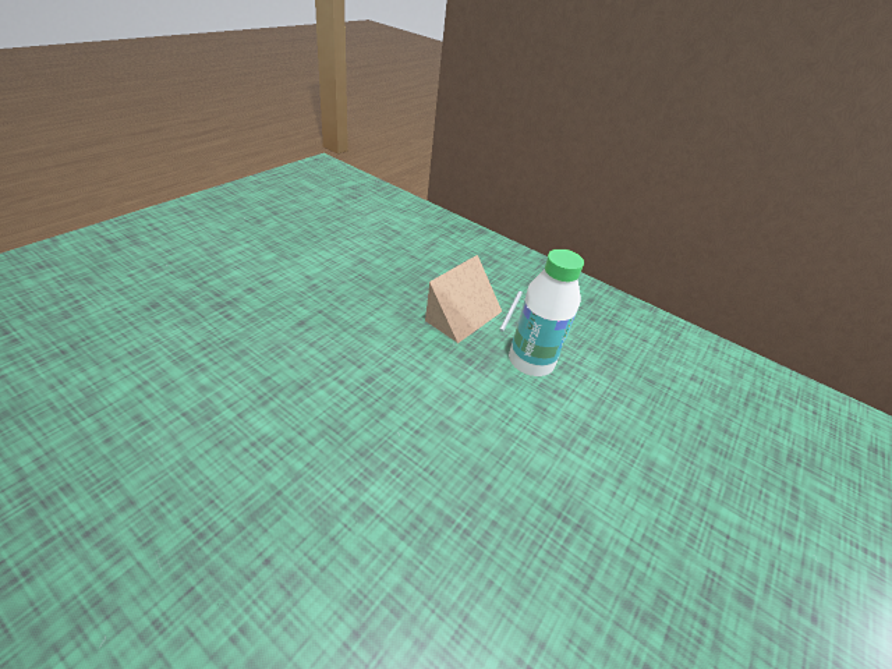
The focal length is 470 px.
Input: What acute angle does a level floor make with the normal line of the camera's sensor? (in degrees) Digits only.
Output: 42
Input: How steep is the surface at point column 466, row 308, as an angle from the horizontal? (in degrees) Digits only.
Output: 48
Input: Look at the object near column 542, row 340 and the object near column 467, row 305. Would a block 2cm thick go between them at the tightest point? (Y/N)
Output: Y
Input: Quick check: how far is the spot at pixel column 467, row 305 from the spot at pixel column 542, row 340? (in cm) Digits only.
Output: 10
